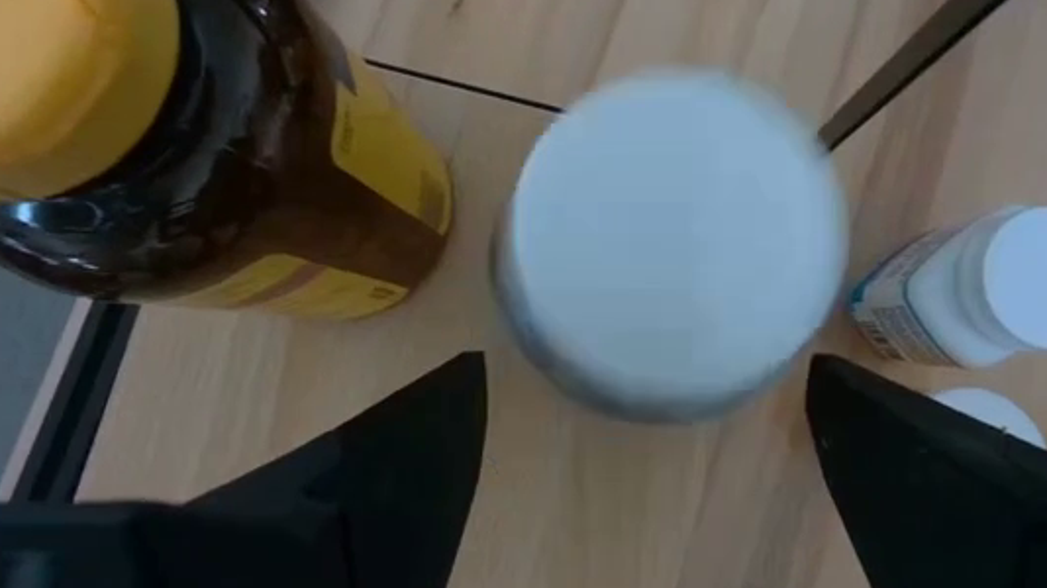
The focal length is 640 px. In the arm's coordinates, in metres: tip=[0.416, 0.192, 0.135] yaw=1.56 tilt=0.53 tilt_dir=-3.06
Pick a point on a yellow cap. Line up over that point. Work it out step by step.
Yellow cap: pixel (65, 53)
Going straight down, the gripper lands at: (661, 389)
Gap right in the picture ≈ -0.073 m
Gap up in the picture ≈ 0.040 m
Picture right, in the arm's axes = (cos(yaw), sin(yaw)) = (cos(1.56), sin(1.56)) = (0.011, 1.000)
Picture up, in the arm's axes = (-sin(yaw), cos(yaw)) = (-1.000, 0.011)
Move = gap right · picture right + gap up · picture up = -0.073 · (0.011, 1.000) + 0.040 · (-1.000, 0.011) = (-0.041, -0.073) m
Target = tip + move = (0.416, 0.192) + (-0.041, -0.073) = (0.375, 0.119) m
Distance to move = √((-0.041)² + (-0.073)²) = 0.084 m
Lined up before the move (within 0.02 m)? 0.084 ≥ 0.02, so no
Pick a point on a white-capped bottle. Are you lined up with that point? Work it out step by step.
White-capped bottle: pixel (677, 242)
Going straight down, the gripper lands at: (661, 389)
Gap right in the picture ≈ 0.002 m
Gap up in the picture ≈ 0.021 m
Picture right, in the arm's axes = (cos(yaw), sin(yaw)) = (cos(1.56), sin(1.56)) = (0.011, 1.000)
Picture up, in the arm's axes = (-sin(yaw), cos(yaw)) = (-1.000, 0.011)
Move = gap right · picture right + gap up · picture up = 0.002 · (0.011, 1.000) + 0.021 · (-1.000, 0.011) = (-0.021, 0.002) m
Target = tip + move = (0.416, 0.192) + (-0.021, 0.002) = (0.395, 0.194) m
Distance to move = √((-0.021)² + 0.002²) = 0.021 m
Lined up (within 0.02 m)? 0.021 ≥ 0.02, so no
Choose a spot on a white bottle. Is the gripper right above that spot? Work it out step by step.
White bottle: pixel (989, 293)
Going straight down, the gripper lands at: (661, 389)
Gap right in the picture ≈ 0.090 m
Gap up in the picture ≈ 0.026 m
Picture right, in the arm's axes = (cos(yaw), sin(yaw)) = (cos(1.56), sin(1.56)) = (0.011, 1.000)
Picture up, in the arm's axes = (-sin(yaw), cos(yaw)) = (-1.000, 0.011)
Move = gap right · picture right + gap up · picture up = 0.090 · (0.011, 1.000) + 0.026 · (-1.000, 0.011) = (-0.025, 0.090) m
Target = tip + move = (0.416, 0.192) + (-0.025, 0.090) = (0.391, 0.282) m
Distance to move = √((-0.025)² + 0.090²) = 0.093 m
Lined up (within 0.02 m)? 0.093 ≥ 0.02, so no
